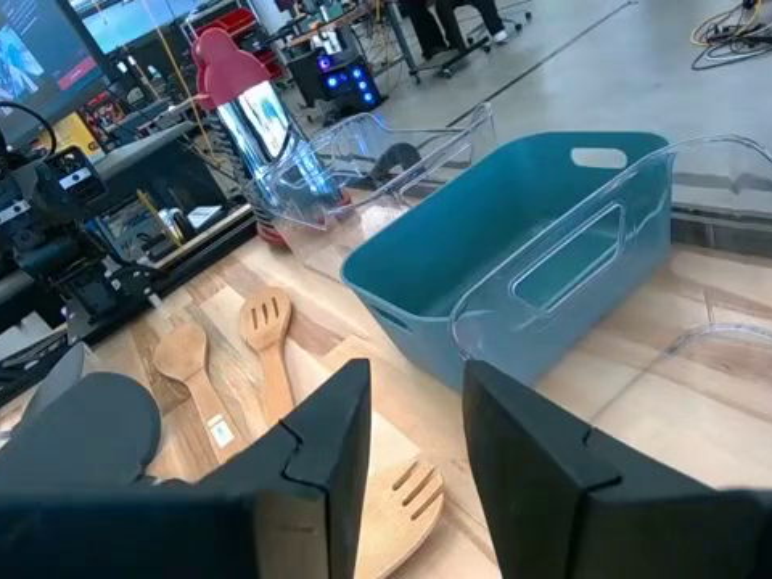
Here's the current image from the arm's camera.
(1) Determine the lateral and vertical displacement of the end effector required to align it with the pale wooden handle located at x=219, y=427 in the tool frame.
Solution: You'd go 12.7 centimetres left and 18.4 centimetres down.
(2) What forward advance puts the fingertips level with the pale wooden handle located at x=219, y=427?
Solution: About 24.7 centimetres along the axis.
